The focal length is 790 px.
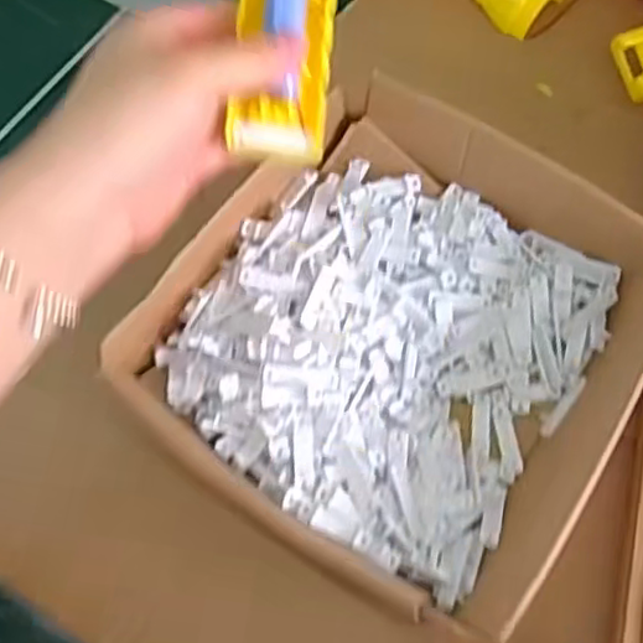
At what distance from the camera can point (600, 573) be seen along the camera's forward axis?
378 mm

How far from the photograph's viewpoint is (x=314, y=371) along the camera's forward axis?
1.297 feet

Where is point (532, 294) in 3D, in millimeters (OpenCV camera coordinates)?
(116, -15, 428)

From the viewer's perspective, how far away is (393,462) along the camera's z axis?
0.388 meters

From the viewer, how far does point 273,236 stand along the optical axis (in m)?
0.436

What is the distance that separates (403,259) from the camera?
1.430ft

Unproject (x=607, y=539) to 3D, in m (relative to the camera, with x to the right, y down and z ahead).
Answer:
(0.142, 0.108, 0.383)

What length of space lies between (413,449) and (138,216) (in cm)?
17.3

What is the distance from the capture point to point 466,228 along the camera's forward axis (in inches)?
17.21

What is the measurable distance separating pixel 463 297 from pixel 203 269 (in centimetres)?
14.2

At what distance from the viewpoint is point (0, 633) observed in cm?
40.8

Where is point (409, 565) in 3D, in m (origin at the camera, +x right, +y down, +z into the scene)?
(0.041, 0.113, 0.364)

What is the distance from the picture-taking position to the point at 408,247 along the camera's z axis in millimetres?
437

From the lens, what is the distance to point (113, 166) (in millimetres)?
308
